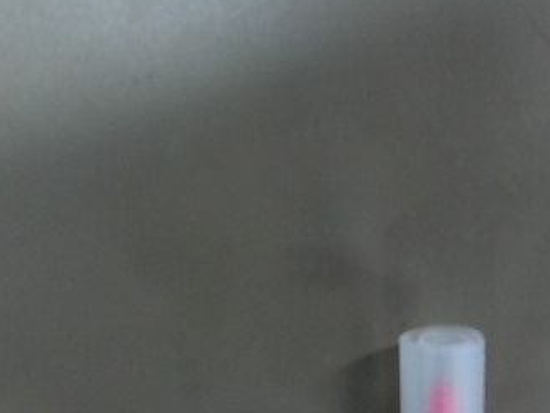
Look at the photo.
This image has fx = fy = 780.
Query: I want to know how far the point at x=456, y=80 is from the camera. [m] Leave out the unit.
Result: 0.151
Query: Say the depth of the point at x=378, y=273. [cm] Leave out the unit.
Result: 15.5
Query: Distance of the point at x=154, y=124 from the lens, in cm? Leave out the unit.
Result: 16.2
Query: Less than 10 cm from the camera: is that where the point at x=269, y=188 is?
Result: No.
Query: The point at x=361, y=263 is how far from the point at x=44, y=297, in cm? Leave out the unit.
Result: 6.6
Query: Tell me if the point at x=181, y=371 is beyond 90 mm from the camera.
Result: Yes.
